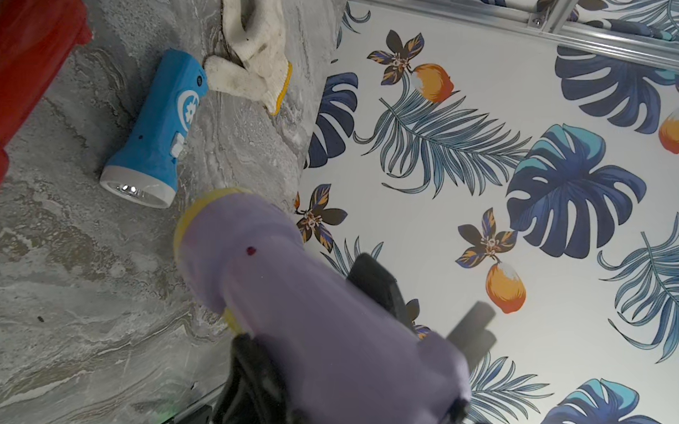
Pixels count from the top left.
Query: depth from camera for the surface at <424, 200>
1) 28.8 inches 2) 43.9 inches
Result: 1
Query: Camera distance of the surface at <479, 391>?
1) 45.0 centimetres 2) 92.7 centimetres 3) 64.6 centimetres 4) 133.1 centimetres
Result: 3
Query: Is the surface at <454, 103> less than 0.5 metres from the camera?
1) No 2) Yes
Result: 1
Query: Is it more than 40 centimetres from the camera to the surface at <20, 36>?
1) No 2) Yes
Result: 1
